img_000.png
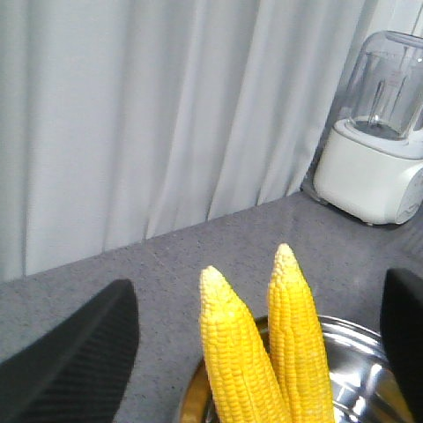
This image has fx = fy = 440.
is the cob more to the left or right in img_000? right
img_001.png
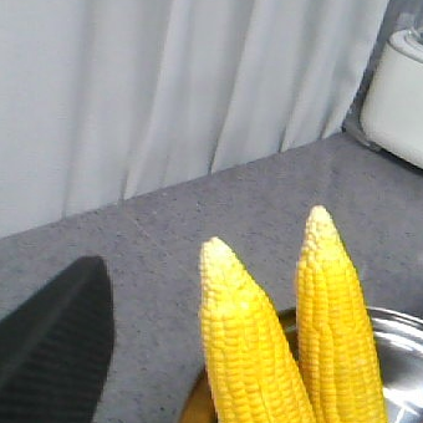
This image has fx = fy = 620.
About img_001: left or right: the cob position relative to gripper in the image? right
